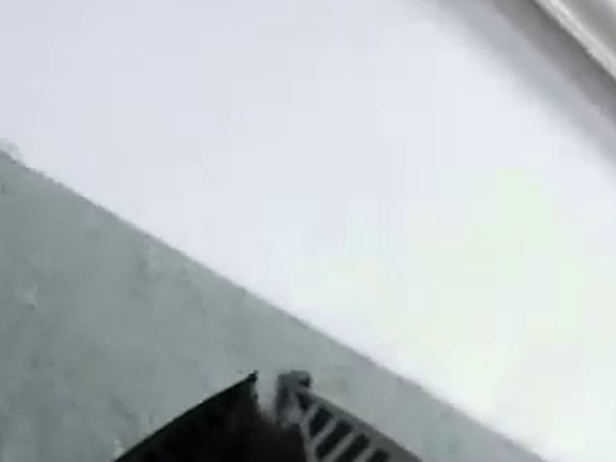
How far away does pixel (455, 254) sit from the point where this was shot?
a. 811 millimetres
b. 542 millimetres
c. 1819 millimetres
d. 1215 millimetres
b

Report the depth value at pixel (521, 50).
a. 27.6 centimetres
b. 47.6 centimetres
b

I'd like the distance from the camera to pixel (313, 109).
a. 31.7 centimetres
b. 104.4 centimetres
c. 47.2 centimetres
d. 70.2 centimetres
c

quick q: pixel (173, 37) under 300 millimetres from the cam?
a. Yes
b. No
b

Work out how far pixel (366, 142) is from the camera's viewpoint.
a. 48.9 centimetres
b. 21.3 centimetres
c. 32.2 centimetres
a

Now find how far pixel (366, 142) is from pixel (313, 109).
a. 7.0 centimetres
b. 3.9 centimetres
b

